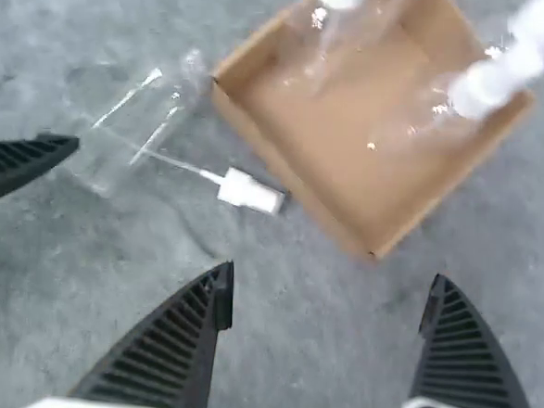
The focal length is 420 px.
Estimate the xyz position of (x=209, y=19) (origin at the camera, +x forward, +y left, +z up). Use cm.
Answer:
(33.3, 4.9, 14.5)

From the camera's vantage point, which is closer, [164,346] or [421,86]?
[164,346]

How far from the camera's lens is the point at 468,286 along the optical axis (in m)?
0.344

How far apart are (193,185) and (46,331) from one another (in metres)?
0.141

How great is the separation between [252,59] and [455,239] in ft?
0.721

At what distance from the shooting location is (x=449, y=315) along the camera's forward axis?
0.334 ft

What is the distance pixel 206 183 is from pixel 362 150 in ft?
0.443

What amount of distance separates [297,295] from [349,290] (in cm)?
4.1

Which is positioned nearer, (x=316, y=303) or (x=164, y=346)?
(x=164, y=346)

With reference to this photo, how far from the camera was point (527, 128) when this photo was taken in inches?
14.85

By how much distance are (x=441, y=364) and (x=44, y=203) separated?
28.7 cm

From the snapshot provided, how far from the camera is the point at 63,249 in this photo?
29.3cm

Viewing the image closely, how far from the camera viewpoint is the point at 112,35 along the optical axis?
32.4 cm

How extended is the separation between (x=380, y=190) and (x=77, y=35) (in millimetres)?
266

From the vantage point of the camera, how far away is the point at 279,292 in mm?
314

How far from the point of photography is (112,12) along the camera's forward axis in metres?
0.327

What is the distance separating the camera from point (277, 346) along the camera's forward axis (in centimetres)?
31.1

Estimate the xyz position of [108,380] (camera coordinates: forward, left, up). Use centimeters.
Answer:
(9.0, 3.5, -3.8)

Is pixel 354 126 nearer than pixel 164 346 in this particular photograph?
No

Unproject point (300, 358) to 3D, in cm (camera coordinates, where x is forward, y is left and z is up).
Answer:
(31.2, -2.2, -11.6)

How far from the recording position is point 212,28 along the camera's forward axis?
33.2 centimetres
